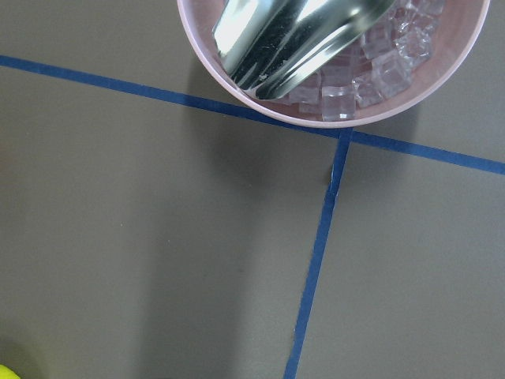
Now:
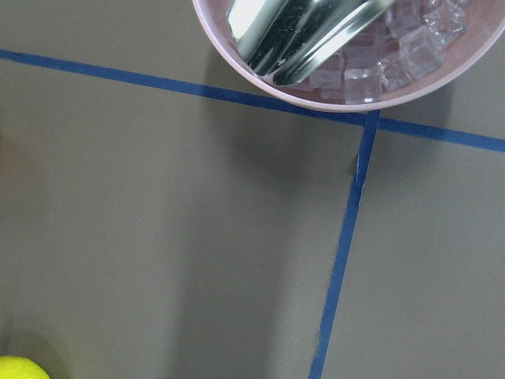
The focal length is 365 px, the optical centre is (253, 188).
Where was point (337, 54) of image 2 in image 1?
[316, 72]
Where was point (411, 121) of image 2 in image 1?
[381, 135]
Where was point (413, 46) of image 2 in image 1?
[384, 69]
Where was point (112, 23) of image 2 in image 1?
[95, 29]
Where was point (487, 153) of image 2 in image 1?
[449, 166]
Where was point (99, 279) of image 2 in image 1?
[77, 284]
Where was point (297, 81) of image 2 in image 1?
[278, 96]
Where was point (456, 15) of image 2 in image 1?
[423, 41]
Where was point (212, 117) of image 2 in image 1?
[194, 125]
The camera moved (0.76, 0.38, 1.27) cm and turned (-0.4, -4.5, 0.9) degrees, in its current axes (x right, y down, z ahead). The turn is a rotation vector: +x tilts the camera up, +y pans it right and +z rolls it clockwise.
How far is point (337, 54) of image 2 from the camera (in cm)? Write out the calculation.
In image 1: (316, 72)
Lens distortion: small
Without the rotation = (316, 72) rotated by (0.4, 4.5, -0.9) degrees = (344, 66)
Shift in y = 66 - 54 = 12 px
Pixels from centre = 66 - 188 = -122 px
Depth = (focal length * move down - pixels from centre * move ahead) / shift = (365 * 0.38 - (-122) * 1.27) / 12 = (138.7 - (-154.94)) / 12 = 293.64 / 12 = 24.5 cm
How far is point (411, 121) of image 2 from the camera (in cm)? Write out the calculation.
In image 1: (381, 135)
Lens distortion: small
Without the rotation = (381, 135) rotated by (0.4, 4.5, -0.9) degrees = (413, 128)
Shift in y = 128 - 121 = 7 px, too small to triangulate
Depth: about 30.1 cm
